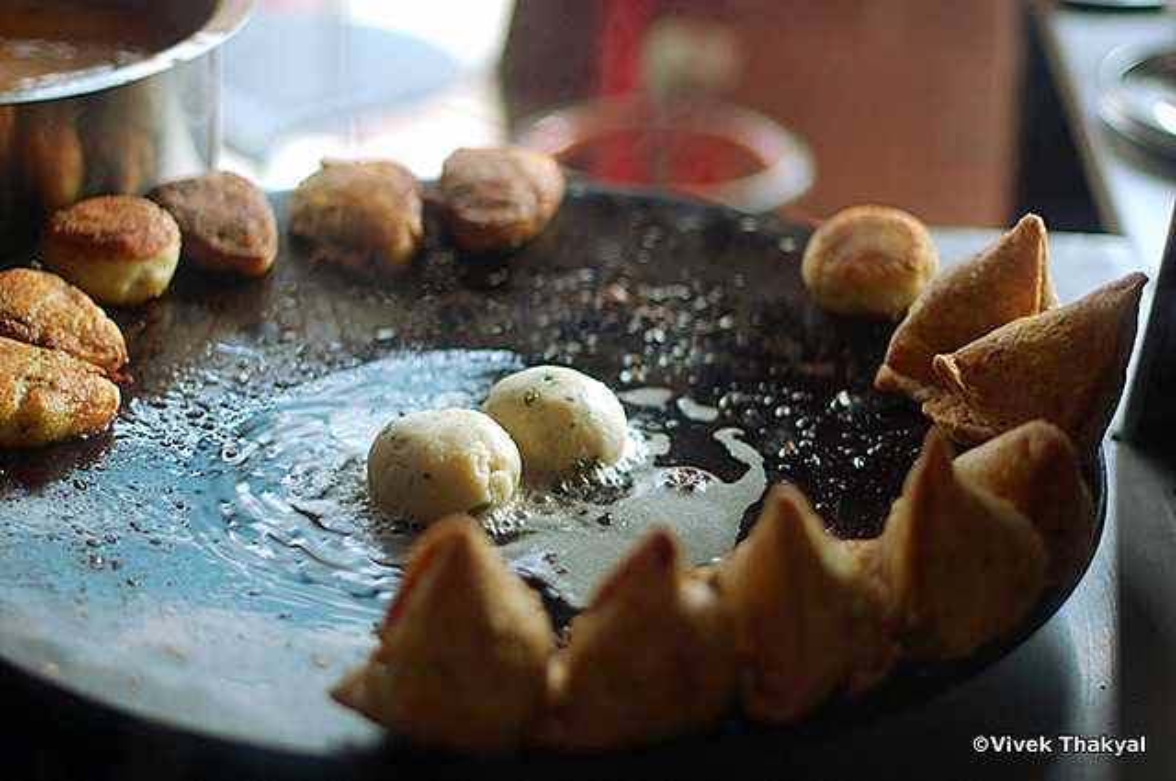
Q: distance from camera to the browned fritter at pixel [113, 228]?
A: 1.115 m
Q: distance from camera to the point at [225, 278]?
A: 1.169 m
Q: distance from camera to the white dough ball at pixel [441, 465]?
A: 0.979 m
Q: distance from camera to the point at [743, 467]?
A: 1.033 m
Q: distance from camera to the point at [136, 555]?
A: 0.945 m
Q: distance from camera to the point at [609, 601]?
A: 0.832 m
